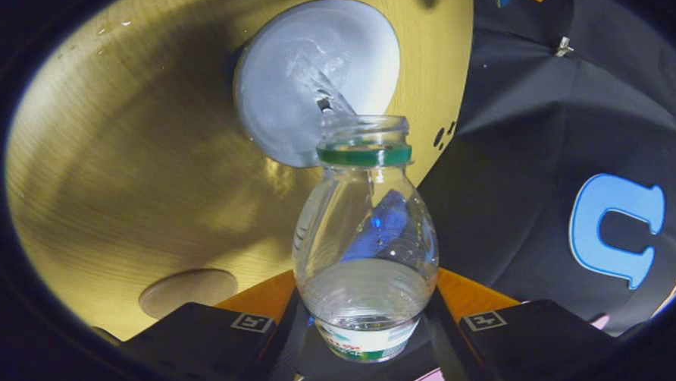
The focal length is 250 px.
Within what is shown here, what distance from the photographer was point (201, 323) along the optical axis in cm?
6.9

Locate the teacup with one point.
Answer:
[302, 73]

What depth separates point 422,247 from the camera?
0.092 metres

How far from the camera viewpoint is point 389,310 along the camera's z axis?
3.58 inches

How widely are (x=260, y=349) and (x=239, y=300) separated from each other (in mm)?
41

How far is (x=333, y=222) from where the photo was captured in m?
0.091

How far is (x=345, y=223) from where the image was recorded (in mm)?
90

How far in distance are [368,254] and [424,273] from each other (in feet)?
0.087

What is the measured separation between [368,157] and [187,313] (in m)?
0.099

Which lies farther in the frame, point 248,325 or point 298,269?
point 298,269

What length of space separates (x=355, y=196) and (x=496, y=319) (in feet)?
0.251

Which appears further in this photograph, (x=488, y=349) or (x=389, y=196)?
(x=389, y=196)

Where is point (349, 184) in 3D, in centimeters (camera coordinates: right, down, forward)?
(0.4, -0.3, 9.0)

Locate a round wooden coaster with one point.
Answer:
[187,291]

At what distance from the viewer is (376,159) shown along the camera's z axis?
83mm

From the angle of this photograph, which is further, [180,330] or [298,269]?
[298,269]

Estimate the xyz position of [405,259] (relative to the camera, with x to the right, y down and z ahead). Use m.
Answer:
(0.025, 0.030, 0.090)

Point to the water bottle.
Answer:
(364, 240)

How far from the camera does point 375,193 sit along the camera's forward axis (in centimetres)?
8.9

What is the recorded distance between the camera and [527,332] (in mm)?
53
